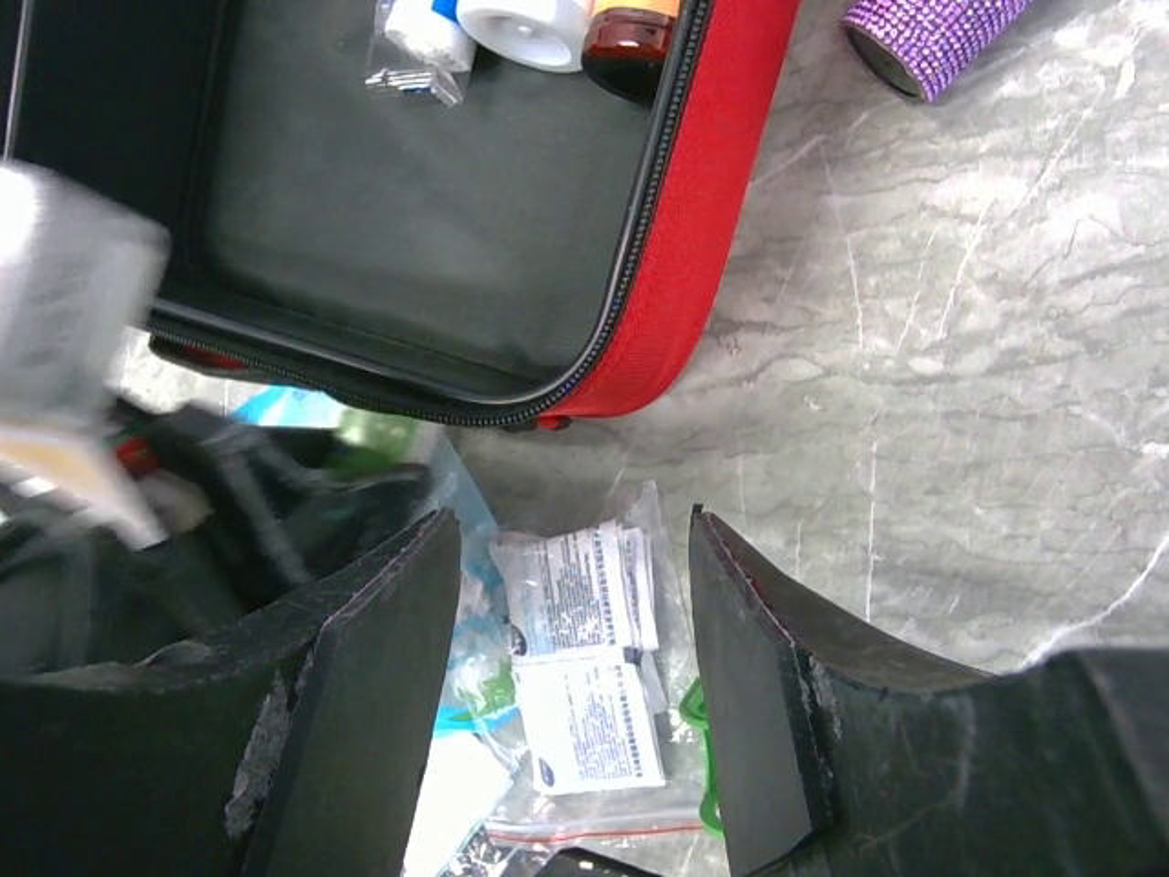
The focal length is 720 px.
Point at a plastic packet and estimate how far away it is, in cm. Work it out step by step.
Position in the image: (421, 46)
Opposite edges: (370, 41), (473, 56)
Apparent size = √((473 - 370)² + (56 - 41)²) = 104 px
Real size ≈ 3.9 cm
Distance = focal length × real size / apparent size = 720 × 3.9 / 104 = 27.0 cm
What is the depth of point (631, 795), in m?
0.265
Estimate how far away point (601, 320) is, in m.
0.172
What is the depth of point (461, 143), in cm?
27.5
